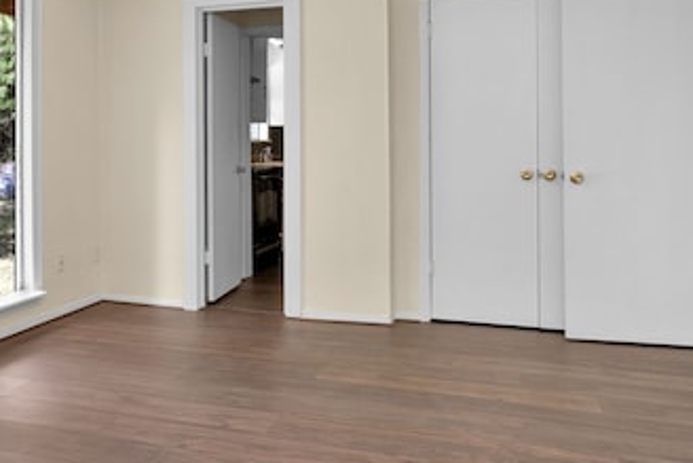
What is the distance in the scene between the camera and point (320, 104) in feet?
13.6

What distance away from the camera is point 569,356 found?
3681 millimetres

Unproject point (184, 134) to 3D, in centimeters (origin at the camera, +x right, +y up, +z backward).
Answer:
(-111, 67, -438)

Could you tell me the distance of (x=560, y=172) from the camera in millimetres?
4028

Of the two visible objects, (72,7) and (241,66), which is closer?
(72,7)

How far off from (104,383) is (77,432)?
53cm

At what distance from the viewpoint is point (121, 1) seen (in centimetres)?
439

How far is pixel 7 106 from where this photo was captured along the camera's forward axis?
3714 mm

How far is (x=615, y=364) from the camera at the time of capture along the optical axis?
356cm

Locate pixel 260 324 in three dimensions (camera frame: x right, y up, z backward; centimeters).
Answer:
(-55, -56, -416)

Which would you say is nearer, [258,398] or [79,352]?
[258,398]

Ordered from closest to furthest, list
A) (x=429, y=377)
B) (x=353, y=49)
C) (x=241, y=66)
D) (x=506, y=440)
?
(x=506, y=440) → (x=429, y=377) → (x=353, y=49) → (x=241, y=66)

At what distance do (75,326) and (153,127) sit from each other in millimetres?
1413

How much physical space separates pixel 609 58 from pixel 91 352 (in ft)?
10.8

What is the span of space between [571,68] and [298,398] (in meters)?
2.37

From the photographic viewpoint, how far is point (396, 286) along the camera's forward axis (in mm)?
4326

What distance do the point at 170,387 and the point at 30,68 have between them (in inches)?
86.5

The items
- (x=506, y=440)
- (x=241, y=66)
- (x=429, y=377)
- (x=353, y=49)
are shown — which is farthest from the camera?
(x=241, y=66)

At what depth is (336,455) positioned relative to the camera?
246 centimetres

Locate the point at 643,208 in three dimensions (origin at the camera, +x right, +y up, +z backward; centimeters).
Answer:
(162, 15, -382)

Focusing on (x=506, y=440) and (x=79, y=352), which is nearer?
(x=506, y=440)

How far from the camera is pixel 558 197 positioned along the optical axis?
13.3 feet

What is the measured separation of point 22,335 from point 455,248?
2675 millimetres
